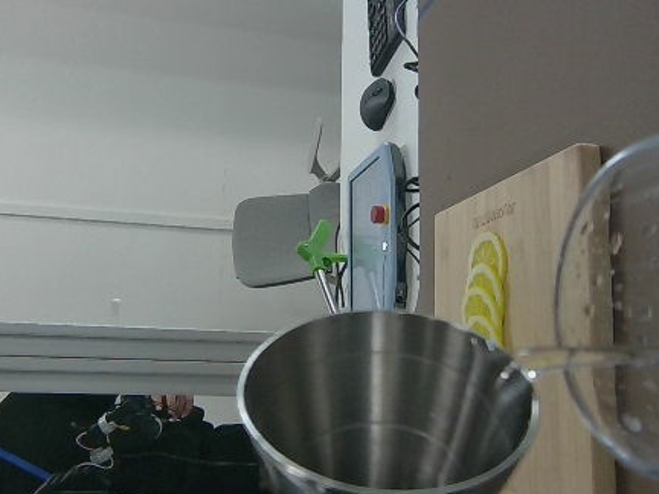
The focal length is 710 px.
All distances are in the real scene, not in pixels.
| point (369, 203) to point (156, 153) straight line | 5.4 feet |
| point (440, 188) depth estimate | 2.4 feet |
| closer to viewer point (188, 51) vs point (369, 203) | point (369, 203) |
| point (276, 198) camera distance | 7.7 feet |
